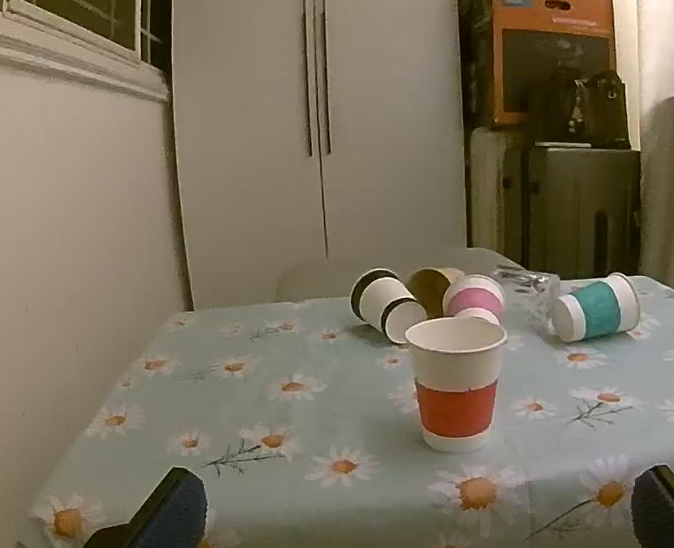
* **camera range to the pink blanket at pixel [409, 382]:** No pink blanket visible
* **the spot at pixel [127, 21] z distance from camera:** 4.6 feet
* **distance from the spot at pixel [234, 261] to the spot at pixel [378, 473]:** 5.2 feet
